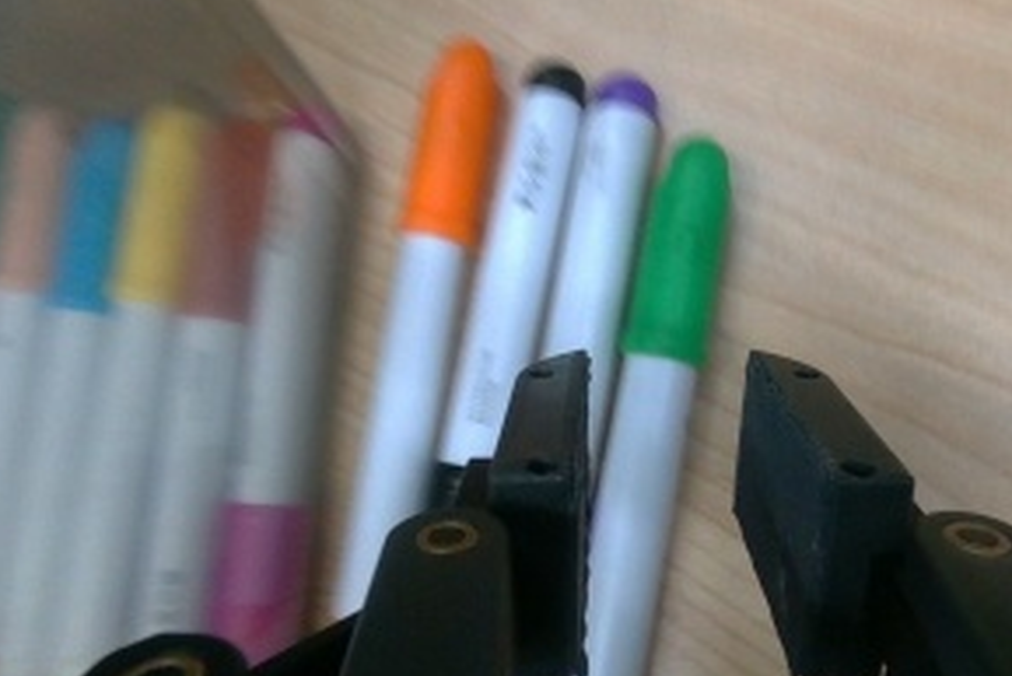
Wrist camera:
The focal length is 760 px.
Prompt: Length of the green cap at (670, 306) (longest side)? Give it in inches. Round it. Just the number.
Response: 2

